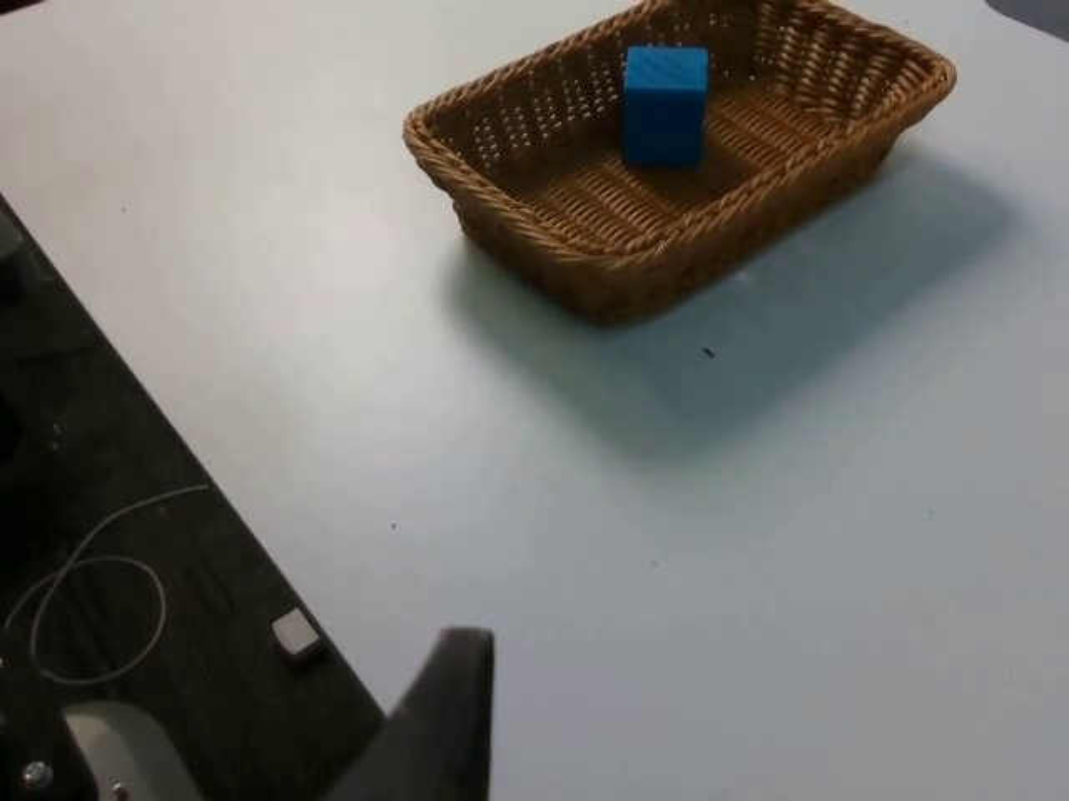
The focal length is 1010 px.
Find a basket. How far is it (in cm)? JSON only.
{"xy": [819, 87], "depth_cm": 67.8}
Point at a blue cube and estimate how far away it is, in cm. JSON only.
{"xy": [665, 79], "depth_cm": 61.2}
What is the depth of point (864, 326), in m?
0.558
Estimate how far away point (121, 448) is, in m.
1.501
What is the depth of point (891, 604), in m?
0.443
